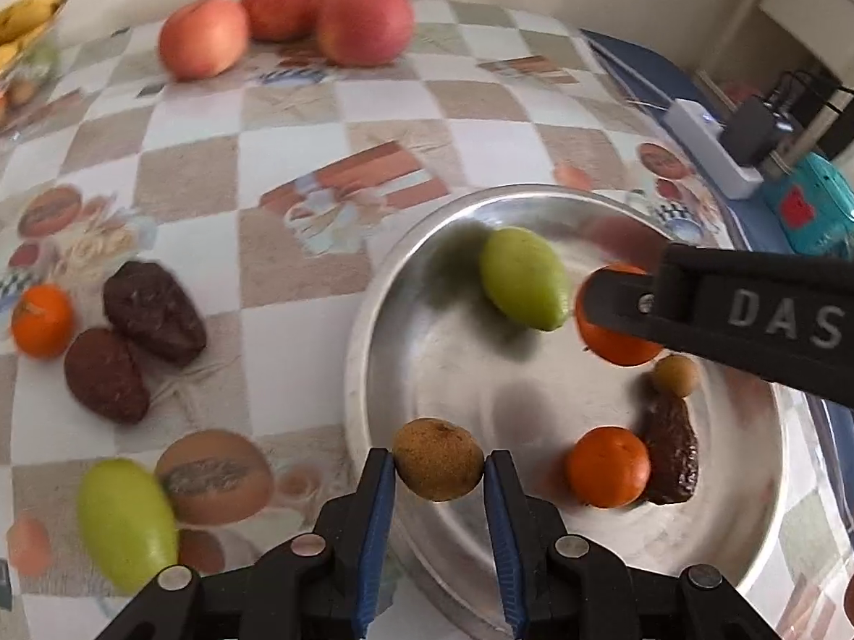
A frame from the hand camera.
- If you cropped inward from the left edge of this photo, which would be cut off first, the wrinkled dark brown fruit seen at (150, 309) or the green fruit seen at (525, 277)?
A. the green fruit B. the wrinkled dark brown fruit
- B. the wrinkled dark brown fruit
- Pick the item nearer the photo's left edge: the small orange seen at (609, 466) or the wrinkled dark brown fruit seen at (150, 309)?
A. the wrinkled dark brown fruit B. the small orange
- A. the wrinkled dark brown fruit
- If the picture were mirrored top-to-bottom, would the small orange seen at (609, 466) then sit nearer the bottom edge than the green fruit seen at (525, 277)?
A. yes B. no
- B. no
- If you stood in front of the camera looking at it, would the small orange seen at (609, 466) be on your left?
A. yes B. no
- A. yes
